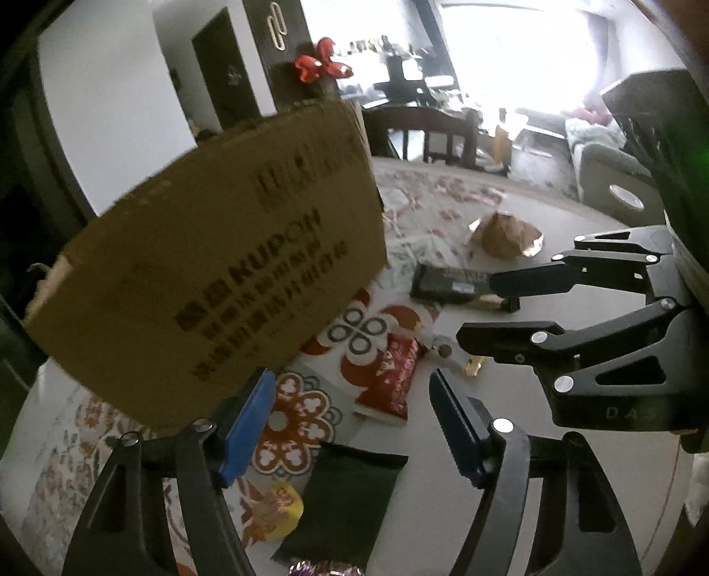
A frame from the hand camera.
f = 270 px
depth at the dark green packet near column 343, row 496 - 4.8 inches
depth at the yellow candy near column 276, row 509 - 4.4 inches
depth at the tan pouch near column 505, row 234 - 8.0 inches
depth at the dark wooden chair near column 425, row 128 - 20.2 inches
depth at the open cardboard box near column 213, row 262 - 4.7 inches
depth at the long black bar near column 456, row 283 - 8.2 inches
